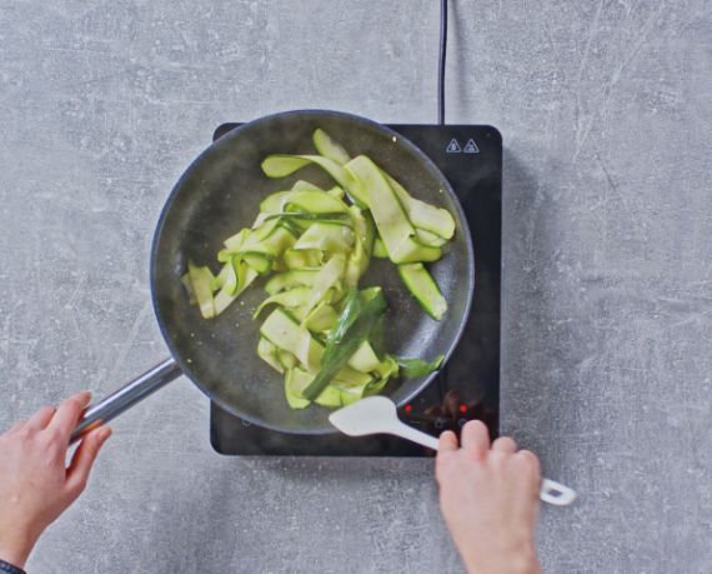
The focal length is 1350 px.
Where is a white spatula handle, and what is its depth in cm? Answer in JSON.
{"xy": [546, 484], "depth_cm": 114.3}
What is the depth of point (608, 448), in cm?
130.0
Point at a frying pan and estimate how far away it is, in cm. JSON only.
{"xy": [237, 208], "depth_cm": 127.5}
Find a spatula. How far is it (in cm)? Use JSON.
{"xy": [391, 424], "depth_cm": 119.3}
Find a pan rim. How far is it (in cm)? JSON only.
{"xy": [236, 134], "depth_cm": 122.5}
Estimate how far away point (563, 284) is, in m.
1.305
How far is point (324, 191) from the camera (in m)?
1.258
